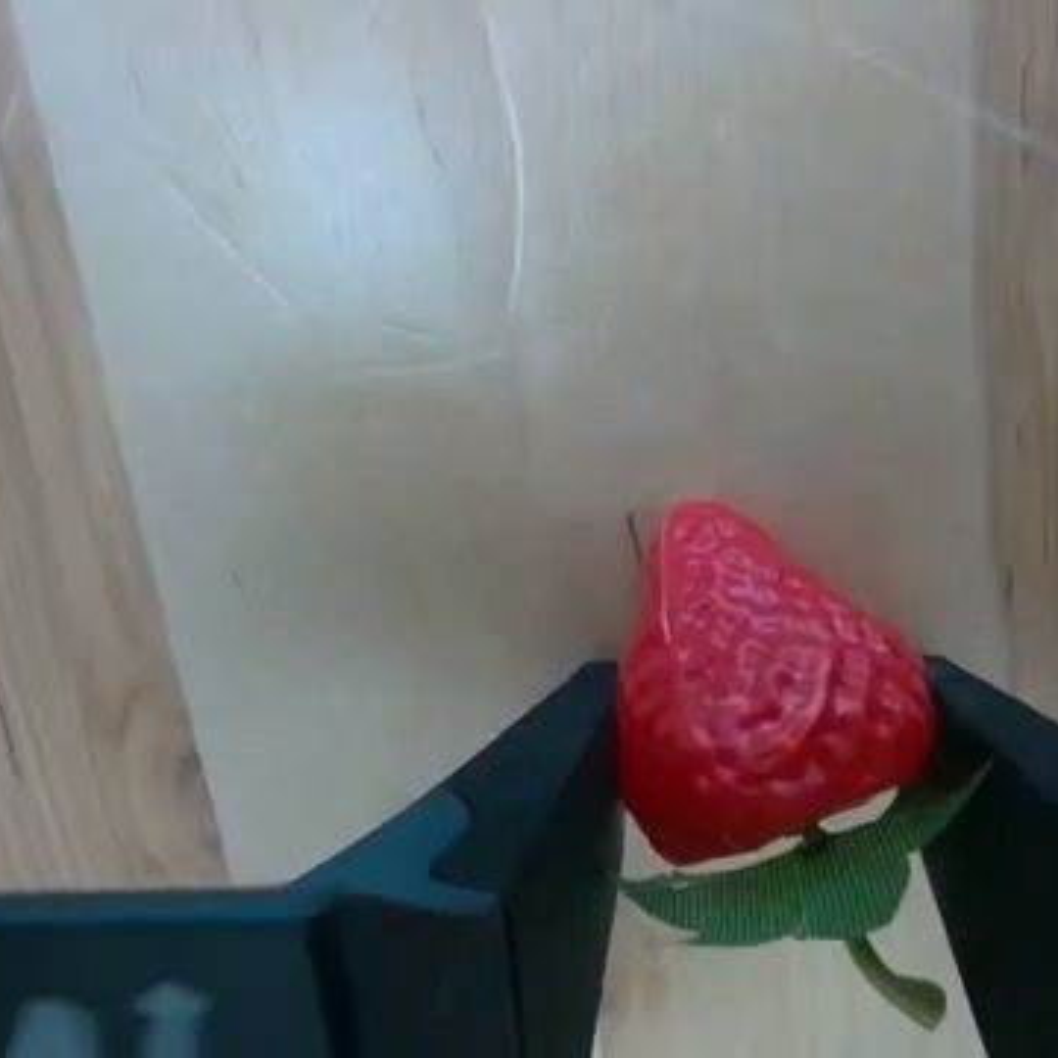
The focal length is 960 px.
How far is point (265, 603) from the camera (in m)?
0.107
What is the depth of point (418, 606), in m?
0.108
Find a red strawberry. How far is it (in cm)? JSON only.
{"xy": [777, 718], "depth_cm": 8.6}
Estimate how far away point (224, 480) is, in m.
0.103
